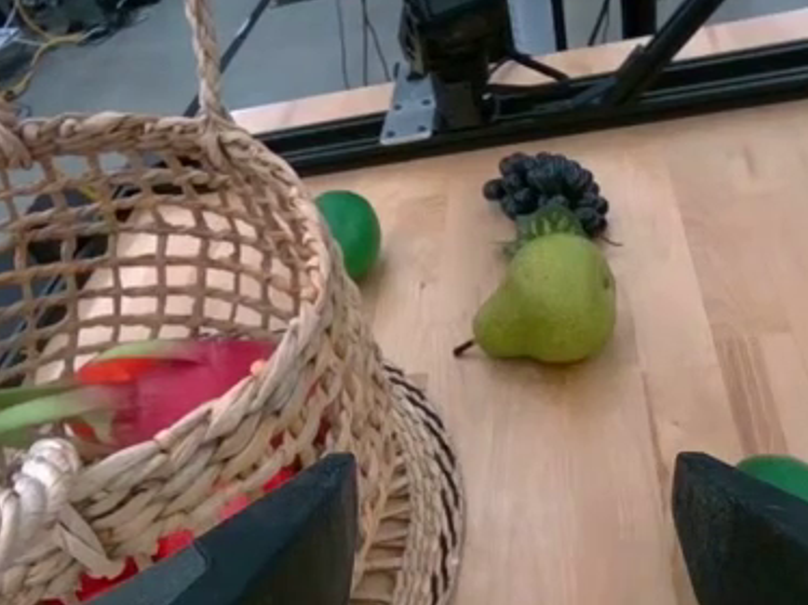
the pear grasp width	7.8 cm
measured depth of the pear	42.1 cm
